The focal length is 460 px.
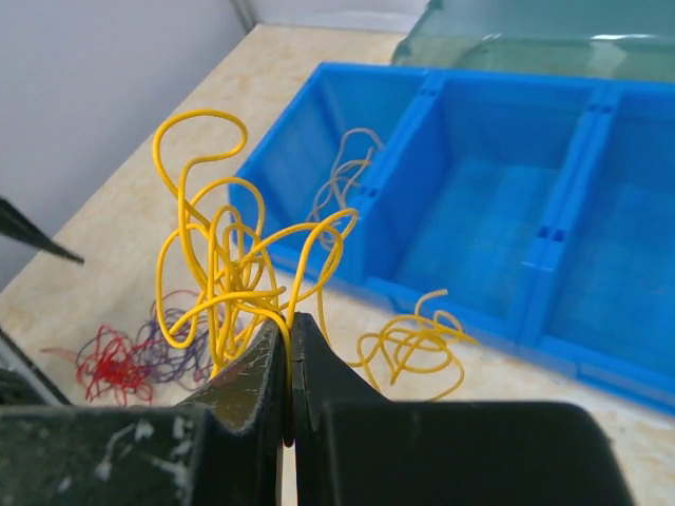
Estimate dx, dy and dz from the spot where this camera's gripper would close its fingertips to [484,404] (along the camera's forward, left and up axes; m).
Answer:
(-0.113, -0.026, 0.010)

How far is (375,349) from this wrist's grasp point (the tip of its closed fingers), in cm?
30.7

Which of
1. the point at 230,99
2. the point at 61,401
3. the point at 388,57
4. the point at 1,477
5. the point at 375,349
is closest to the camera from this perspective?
the point at 1,477

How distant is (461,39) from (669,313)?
448 mm

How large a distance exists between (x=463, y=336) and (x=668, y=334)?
0.521ft

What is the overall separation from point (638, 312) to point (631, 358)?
4.4 cm

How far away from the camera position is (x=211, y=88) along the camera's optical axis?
809 millimetres

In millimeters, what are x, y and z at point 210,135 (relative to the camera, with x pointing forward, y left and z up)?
(725, 206, 190)

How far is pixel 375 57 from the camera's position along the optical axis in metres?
0.717

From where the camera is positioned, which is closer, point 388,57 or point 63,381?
point 63,381

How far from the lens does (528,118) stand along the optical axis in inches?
18.31

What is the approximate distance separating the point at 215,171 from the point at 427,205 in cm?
32.9

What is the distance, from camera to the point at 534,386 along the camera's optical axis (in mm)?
392

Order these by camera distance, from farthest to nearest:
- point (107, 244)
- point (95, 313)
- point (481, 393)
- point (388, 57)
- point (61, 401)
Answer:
point (388, 57) → point (107, 244) → point (95, 313) → point (61, 401) → point (481, 393)

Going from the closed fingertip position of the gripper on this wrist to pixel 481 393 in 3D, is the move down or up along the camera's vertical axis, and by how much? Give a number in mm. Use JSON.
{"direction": "down", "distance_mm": 100}

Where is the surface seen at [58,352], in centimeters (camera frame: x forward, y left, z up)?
(55.6, 35.8, -12.8)

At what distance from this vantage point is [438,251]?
48.6 cm

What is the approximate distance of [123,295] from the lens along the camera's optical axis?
0.581 m

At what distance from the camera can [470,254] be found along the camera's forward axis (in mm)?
476

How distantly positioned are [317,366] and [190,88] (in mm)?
894

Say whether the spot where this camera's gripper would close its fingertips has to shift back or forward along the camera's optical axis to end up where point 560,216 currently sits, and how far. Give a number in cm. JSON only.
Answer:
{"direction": "forward", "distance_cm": 19.8}

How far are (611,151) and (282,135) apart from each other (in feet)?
1.077

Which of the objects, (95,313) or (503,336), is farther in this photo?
(95,313)

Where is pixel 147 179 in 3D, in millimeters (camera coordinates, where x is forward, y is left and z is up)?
(708, 305, 117)

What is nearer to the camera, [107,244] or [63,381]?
[63,381]

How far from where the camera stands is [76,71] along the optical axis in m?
0.694

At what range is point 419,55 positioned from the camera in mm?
585
